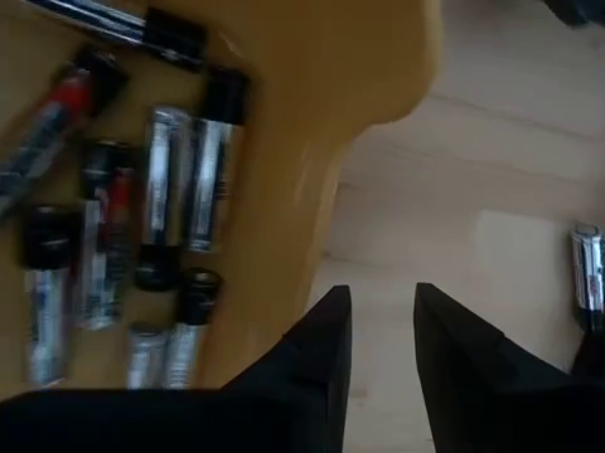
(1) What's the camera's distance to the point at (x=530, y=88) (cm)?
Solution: 11.6 cm
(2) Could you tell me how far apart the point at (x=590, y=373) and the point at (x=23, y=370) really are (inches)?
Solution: 7.6 in
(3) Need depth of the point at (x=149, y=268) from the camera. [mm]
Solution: 106 mm
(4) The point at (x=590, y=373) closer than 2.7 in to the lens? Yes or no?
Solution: no
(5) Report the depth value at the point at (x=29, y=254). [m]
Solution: 0.100 m
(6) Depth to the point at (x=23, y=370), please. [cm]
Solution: 11.0 cm
